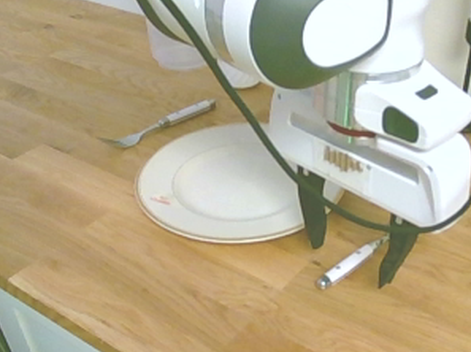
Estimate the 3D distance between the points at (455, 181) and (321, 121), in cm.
13.1
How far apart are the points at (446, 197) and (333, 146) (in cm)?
11.4
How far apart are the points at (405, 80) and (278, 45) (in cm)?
13.3
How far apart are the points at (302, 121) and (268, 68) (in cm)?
17.7
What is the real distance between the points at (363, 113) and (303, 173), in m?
0.138
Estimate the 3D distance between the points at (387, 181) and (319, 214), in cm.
11.7
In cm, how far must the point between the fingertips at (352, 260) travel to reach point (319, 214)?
5.7
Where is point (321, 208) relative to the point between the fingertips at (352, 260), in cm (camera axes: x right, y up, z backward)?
-3.2, 5.2, 0.9
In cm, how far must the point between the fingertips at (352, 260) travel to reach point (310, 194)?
8.0
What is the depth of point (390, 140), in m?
0.477
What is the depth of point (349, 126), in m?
0.500
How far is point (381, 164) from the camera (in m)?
0.510
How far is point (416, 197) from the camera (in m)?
0.500
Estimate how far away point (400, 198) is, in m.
0.512
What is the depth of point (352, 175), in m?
0.539
